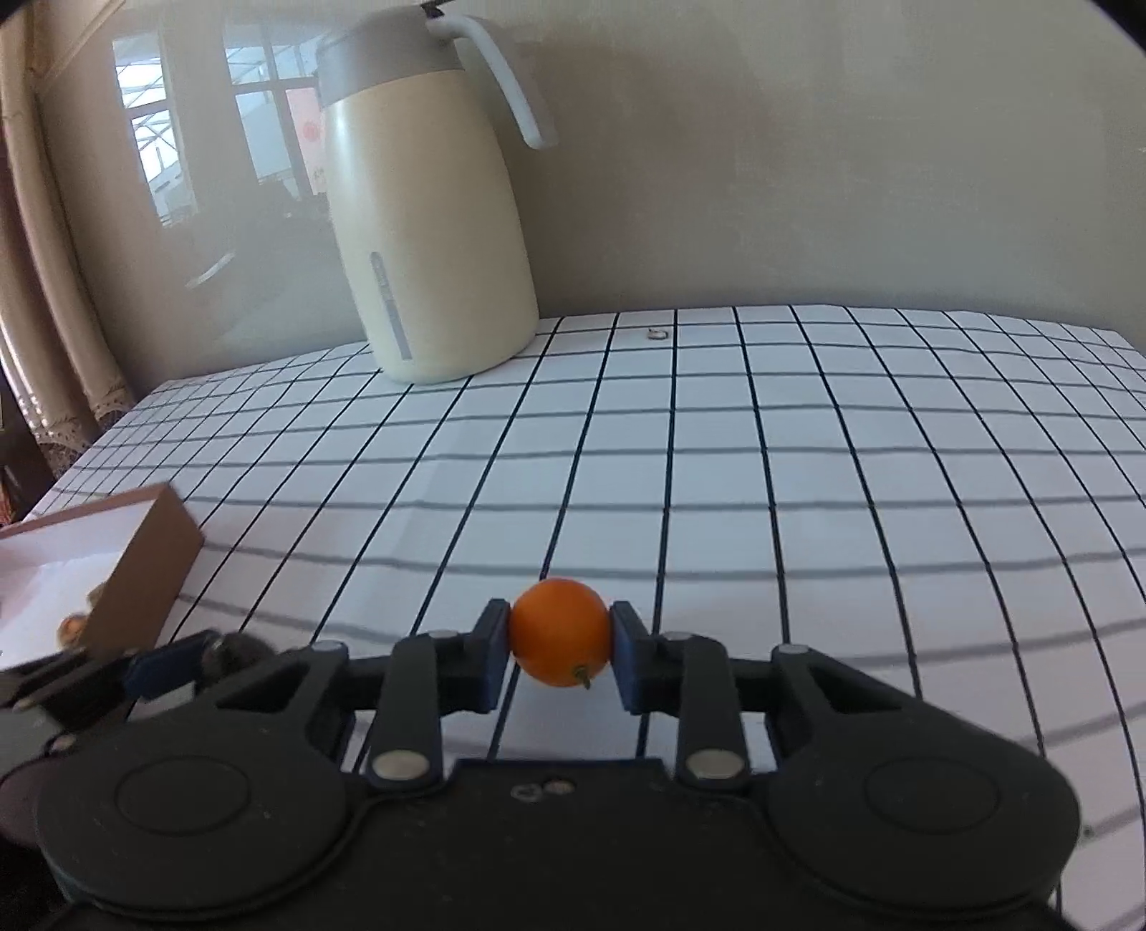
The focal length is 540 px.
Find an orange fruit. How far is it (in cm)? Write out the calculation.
Position in the image: (559, 621)
Endpoints: (557, 686), (562, 579)
Span in pixels = √((562 - 557)² + (686 - 579)²) = 107 px
Actual span ≈ 2.8 cm
Distance = focal length · actual span / span in pixels = 540 · 2.8 / 107 = 14.1 cm
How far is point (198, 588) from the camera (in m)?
0.24
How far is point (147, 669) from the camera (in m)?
0.15
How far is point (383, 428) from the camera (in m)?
0.34
